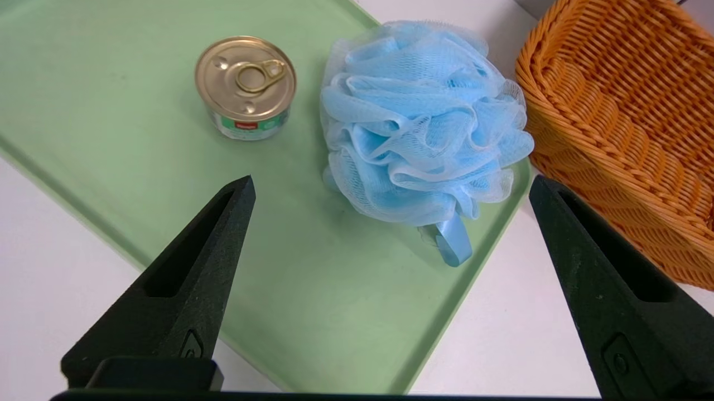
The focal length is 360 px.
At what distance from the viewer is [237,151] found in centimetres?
26.1

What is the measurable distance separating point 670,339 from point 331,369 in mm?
205

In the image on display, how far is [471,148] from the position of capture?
0.621 ft

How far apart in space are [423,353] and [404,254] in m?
0.070

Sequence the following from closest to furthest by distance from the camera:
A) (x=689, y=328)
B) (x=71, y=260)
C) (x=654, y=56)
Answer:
(x=689, y=328)
(x=71, y=260)
(x=654, y=56)

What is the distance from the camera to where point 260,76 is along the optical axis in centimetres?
24.5

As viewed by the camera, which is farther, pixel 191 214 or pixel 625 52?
pixel 625 52

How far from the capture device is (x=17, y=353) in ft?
0.652

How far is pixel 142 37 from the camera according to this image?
26.7 centimetres

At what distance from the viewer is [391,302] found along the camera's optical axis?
25.9 centimetres

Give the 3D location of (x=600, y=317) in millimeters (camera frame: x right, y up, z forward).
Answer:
(54, -26, 80)

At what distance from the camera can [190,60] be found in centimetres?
27.2

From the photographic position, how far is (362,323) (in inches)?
9.81

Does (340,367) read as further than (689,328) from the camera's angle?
Yes

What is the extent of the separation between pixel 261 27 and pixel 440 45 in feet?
0.557

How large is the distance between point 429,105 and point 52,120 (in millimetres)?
243

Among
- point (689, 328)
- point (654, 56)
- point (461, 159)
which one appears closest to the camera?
point (689, 328)

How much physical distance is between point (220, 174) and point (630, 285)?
238mm

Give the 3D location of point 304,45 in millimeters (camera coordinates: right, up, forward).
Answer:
(-46, 132, 301)

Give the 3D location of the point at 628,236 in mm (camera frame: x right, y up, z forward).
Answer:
(236, -30, 315)

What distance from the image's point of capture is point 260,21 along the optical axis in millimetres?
297

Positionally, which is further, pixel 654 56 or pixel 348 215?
pixel 654 56

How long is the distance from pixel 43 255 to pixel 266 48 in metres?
0.190
